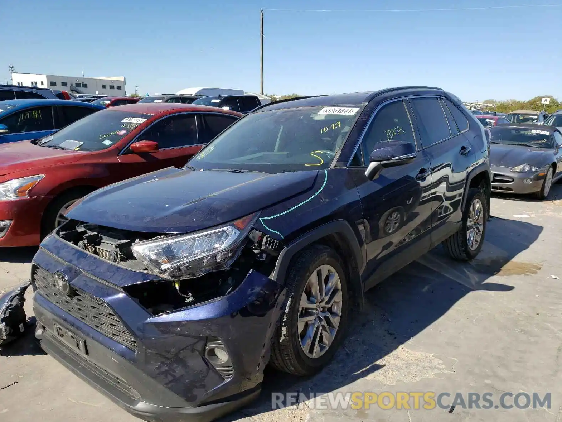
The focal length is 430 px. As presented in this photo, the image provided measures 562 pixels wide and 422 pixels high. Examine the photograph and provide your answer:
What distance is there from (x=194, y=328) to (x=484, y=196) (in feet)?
13.6

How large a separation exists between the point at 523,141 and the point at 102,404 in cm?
1021

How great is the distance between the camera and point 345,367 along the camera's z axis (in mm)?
2876

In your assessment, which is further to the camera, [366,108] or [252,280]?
[366,108]

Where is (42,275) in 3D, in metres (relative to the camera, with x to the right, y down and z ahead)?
(-1.45, 0.39, 2.62)

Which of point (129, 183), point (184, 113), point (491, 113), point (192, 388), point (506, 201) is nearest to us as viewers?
point (192, 388)

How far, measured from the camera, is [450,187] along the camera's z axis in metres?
4.15

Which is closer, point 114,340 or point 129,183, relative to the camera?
point 114,340

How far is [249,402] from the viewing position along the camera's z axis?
2.31 meters

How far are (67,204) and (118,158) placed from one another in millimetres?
796

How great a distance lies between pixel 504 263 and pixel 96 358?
448 centimetres

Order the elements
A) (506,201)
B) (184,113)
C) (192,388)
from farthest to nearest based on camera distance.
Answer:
(506,201), (184,113), (192,388)

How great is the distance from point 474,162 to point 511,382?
8.20 ft

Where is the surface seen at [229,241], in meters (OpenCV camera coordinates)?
(-0.26, 0.16, 2.22)

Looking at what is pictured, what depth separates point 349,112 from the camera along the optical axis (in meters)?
3.40

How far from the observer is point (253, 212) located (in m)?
2.37

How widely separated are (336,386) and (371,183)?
139 cm

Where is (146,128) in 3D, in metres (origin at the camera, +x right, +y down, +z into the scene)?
(-1.69, -1.03, 5.39)

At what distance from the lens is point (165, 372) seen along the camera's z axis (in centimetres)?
208

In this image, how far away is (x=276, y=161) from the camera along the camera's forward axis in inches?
127

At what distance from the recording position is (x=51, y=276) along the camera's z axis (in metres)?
2.48

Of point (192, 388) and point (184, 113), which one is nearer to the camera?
point (192, 388)

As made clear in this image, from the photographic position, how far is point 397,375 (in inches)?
111
